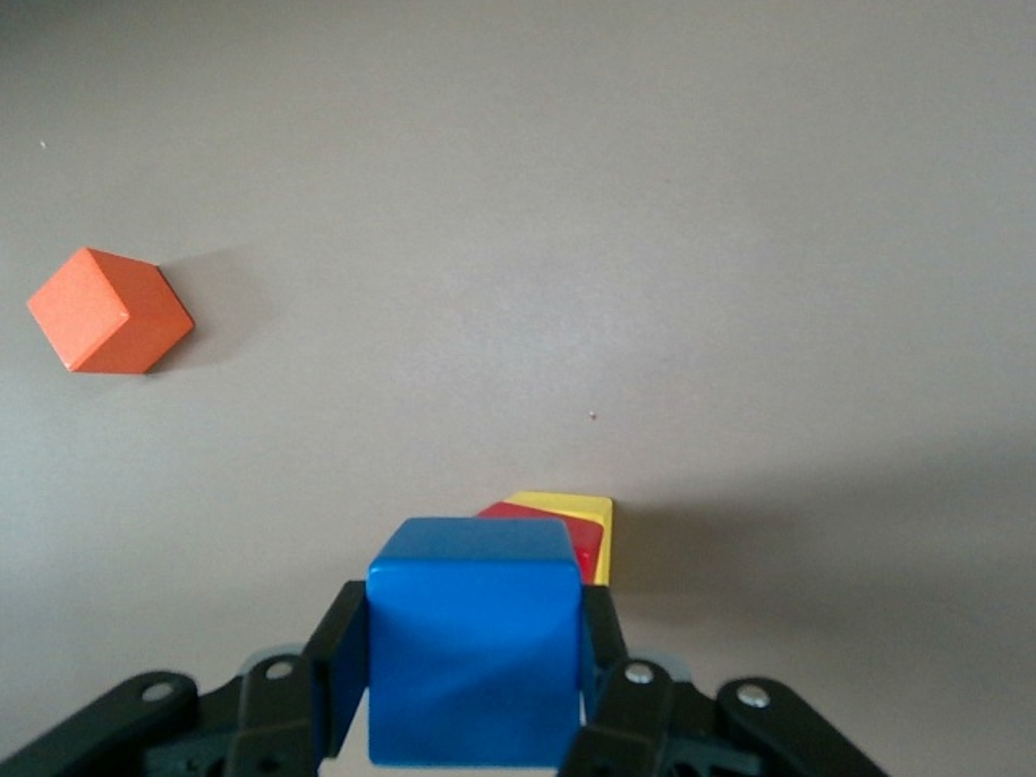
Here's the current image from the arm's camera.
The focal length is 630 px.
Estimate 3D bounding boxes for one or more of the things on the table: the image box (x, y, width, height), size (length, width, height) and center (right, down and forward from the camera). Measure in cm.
1. orange cube: [28, 248, 166, 126]; [5.8, 5.7, 4.4]; [-22.8, -4.1, 35.8] cm

